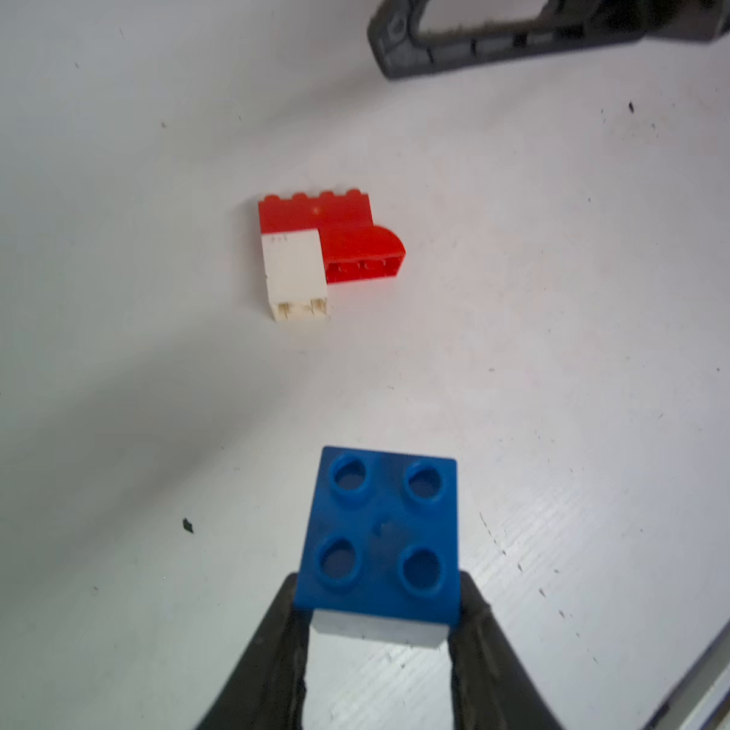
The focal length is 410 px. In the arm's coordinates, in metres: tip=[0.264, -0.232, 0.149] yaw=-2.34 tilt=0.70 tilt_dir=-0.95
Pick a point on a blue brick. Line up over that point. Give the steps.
Blue brick: pixel (381, 537)
Spot straight below the gripper: (381, 591)
Offset right in the picture ≈ -0.001 m
Offset up in the picture ≈ 0.014 m
Picture right, in the arm's axes = (cos(yaw), sin(yaw)) = (cos(-2.34), sin(-2.34)) = (-0.696, -0.718)
Picture up, in the arm's axes = (-sin(yaw), cos(yaw)) = (0.718, -0.696)
Move = offset right × picture right + offset up × picture up = -0.001 × (-0.696, -0.718) + 0.014 × (0.718, -0.696) = (0.011, -0.009) m
New position = tip + move = (0.264, -0.232) + (0.011, -0.009) = (0.275, -0.241) m
Distance to move = √(0.011² + (-0.009)²) = 0.014 m
Lined up to begin with (within 0.02 m)? 0.014 < 0.02, so yes
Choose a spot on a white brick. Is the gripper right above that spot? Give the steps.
White brick: pixel (296, 271)
Spot straight below the gripper: (381, 591)
Offset right in the picture ≈ -0.029 m
Offset up in the picture ≈ 0.122 m
Picture right, in the arm's axes = (cos(yaw), sin(yaw)) = (cos(-2.34), sin(-2.34)) = (-0.696, -0.718)
Picture up, in the arm's axes = (-sin(yaw), cos(yaw)) = (0.718, -0.696)
Move = offset right × picture right + offset up × picture up = -0.029 × (-0.696, -0.718) + 0.122 × (0.718, -0.696) = (0.108, -0.064) m
New position = tip + move = (0.264, -0.232) + (0.108, -0.064) = (0.372, -0.296) m
Distance to move = √(0.108² + (-0.064)²) = 0.126 m
Lined up (within 0.02 m)? 0.126 ≥ 0.02, so no
